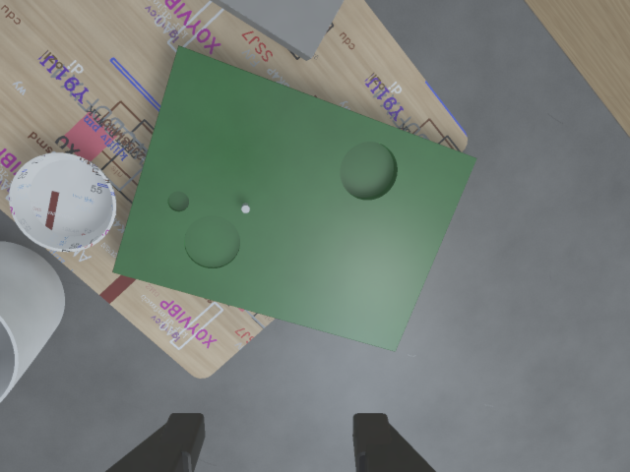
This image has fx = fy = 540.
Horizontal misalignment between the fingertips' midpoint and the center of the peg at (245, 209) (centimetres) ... 0.8
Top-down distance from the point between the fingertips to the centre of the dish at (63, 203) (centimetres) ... 12.4
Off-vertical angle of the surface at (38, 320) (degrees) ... 0
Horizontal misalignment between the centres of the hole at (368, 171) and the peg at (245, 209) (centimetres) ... 8.8
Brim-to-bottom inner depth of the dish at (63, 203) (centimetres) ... 1.7
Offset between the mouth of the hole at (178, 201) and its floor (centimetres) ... 0.4
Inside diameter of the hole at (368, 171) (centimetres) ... 4.1
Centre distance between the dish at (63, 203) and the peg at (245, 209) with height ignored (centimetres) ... 11.8
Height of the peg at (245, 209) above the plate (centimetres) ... 0.9
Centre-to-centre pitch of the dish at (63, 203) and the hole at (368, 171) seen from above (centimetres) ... 20.4
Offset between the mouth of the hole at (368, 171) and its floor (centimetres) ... 1.0
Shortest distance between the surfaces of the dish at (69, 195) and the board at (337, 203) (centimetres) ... 0.8
